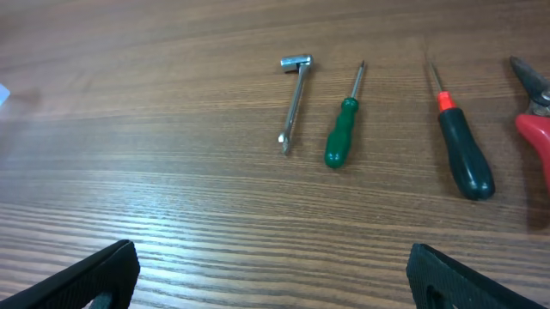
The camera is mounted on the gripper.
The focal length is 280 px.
From the tips of the fingers, how far forward along the approach axis is the green screwdriver at pixel (339, 141)?
roughly 13.7 cm

Give the lateral move that would center the gripper on the red-and-black screwdriver at pixel (473, 175).
right: 13.3 cm

Is the red-and-black screwdriver at pixel (473, 175) beyond where the jaws end up after a 5 cm advance along their pointing direction?
yes

Horizontal alignment with the green screwdriver at pixel (339, 141) requires moving which way, left or right?
right

